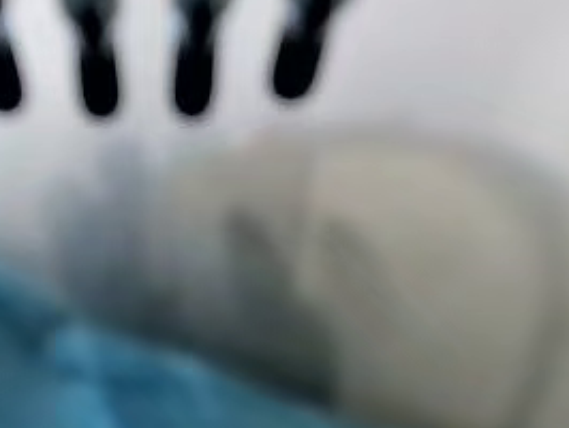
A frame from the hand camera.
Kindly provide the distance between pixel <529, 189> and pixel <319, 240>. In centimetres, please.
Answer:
9.5 cm
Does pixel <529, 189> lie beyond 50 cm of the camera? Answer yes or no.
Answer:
no
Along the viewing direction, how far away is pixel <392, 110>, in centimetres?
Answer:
30.3 cm
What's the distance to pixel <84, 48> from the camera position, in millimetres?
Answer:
203 mm
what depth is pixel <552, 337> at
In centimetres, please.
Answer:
29.6 cm
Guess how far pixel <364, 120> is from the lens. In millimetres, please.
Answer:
310 mm
